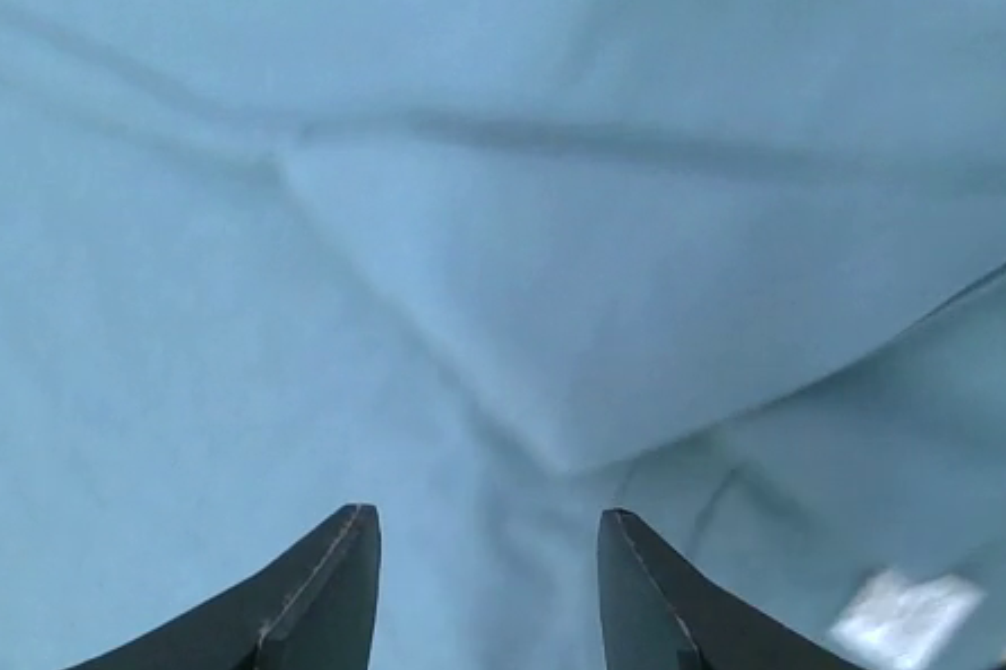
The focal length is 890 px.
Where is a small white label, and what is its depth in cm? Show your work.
Location: (898, 621)
Edges: (866, 582), (943, 641)
Size in the image = sqrt((943 - 866)^2 + (641 - 582)^2) = 97 px
Real size ≈ 2.2 cm
Distance from the camera = focal length * real size / size in the image = 890 * 2.2 / 97 = 20.2 cm
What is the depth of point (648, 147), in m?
0.227
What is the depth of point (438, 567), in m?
0.257
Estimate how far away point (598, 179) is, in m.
0.233
